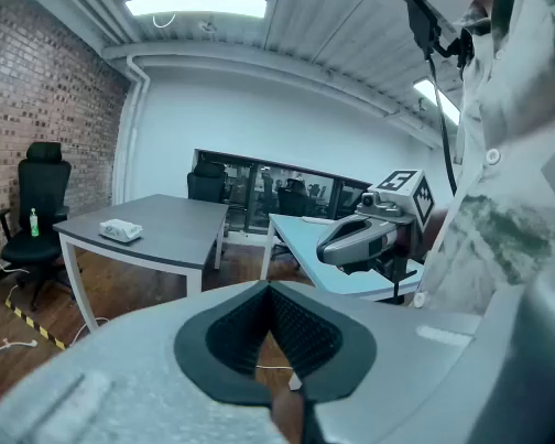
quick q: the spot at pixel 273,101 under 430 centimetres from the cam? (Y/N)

Y

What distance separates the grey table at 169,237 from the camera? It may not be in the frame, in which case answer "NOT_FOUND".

approx. 69 centimetres

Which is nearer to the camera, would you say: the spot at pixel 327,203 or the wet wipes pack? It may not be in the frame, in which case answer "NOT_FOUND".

the wet wipes pack

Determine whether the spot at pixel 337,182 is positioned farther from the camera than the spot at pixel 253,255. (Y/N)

Y

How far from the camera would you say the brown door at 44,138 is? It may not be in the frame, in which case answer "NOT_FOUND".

NOT_FOUND

